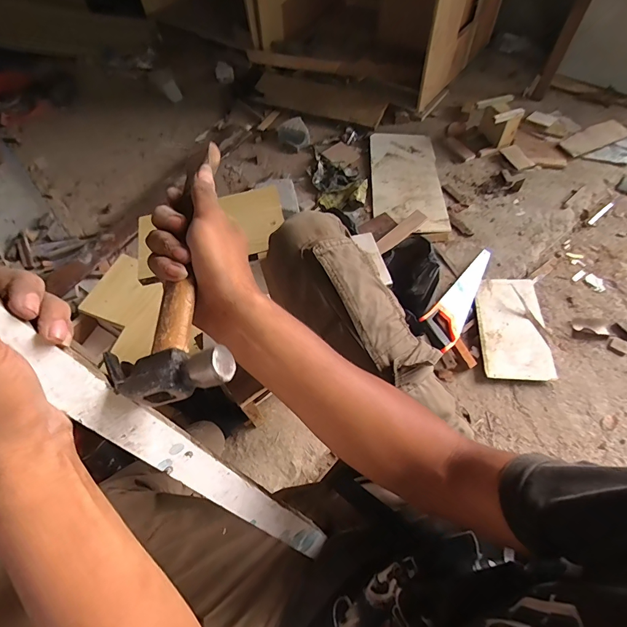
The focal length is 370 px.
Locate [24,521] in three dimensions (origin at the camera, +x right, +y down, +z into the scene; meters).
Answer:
(-0.147, 0.106, 0.186)

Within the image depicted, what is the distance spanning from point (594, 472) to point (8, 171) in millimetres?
2212

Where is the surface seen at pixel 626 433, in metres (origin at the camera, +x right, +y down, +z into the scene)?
(0.839, 0.322, 0.980)

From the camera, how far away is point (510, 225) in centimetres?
129.9

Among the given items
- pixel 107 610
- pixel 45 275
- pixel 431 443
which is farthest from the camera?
pixel 45 275

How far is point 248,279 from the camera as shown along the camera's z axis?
285 millimetres

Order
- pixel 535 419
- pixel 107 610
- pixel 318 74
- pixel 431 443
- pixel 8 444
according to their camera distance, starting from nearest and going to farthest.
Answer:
pixel 8 444 < pixel 107 610 < pixel 431 443 < pixel 535 419 < pixel 318 74

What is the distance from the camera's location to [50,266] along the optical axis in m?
1.331

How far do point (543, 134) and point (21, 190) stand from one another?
2.225 metres

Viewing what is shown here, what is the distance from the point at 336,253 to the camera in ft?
1.547

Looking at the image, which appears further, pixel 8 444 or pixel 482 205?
pixel 482 205

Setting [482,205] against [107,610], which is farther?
[482,205]

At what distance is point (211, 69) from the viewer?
6.178 feet

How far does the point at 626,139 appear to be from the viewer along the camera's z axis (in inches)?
57.32

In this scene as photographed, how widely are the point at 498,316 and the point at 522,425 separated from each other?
0.323 meters

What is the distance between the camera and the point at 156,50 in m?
2.067

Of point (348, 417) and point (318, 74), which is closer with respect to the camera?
point (348, 417)

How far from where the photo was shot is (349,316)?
45.1cm

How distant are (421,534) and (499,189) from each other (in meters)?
1.402

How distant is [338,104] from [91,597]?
1.974m

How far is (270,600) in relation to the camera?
41.1 centimetres

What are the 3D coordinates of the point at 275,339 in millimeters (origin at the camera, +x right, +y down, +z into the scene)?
(-30, 20, 285)

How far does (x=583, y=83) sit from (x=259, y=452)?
212.4cm
